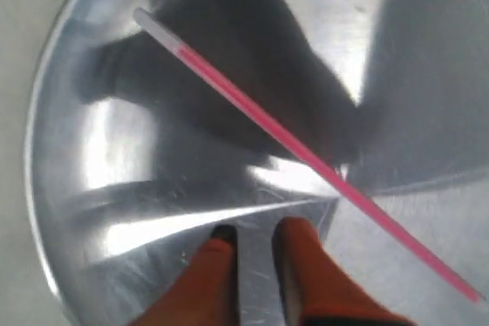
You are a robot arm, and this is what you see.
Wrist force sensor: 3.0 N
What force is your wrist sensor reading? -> 3.0 N
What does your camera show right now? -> A long, thin pink stick with a pale tip lies across a shiny metal dish, with reddish-brown gripper fingers at the bottom of the view.
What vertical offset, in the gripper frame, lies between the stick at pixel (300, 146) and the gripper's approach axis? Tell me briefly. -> 0.8 centimeters up in the tool frame.
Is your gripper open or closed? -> It is slightly open, with a narrow gap between the fingers.
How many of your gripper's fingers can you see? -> I can see two fingers.
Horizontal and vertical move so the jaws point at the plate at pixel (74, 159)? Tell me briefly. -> Adjust 7.8 centimeters to the left and 0.2 centimeters up.
